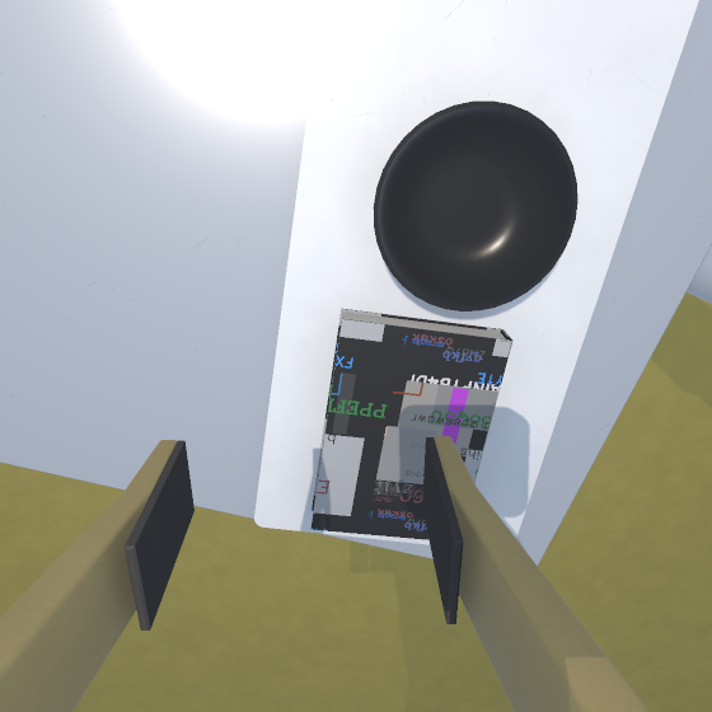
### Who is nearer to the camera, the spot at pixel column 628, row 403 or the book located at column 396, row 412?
The book located at column 396, row 412

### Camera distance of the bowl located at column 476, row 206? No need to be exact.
Around 39 cm

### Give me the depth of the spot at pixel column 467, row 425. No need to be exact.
Around 43 cm

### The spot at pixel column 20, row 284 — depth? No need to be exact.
Around 40 cm

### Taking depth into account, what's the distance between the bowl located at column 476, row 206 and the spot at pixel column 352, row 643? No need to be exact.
Around 161 cm

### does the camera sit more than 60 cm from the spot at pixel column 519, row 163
No

